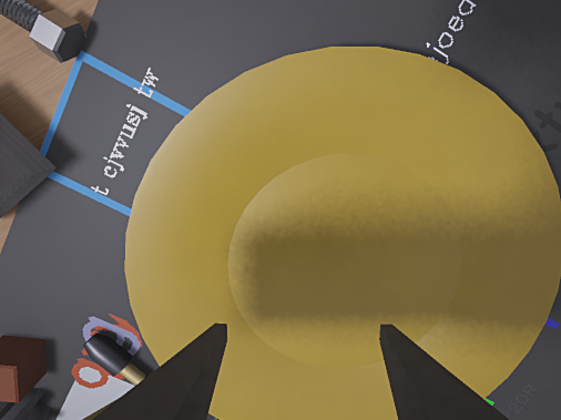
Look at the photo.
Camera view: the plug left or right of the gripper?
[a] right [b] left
b

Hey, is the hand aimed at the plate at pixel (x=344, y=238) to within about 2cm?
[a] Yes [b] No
b

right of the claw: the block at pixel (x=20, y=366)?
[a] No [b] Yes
a

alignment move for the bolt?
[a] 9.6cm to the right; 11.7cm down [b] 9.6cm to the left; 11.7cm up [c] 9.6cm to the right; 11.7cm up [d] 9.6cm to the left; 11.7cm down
b

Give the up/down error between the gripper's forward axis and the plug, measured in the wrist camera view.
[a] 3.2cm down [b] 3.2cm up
a

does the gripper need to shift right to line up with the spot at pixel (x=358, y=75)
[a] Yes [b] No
a

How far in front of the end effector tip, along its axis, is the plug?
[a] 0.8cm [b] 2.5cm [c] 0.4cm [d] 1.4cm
b

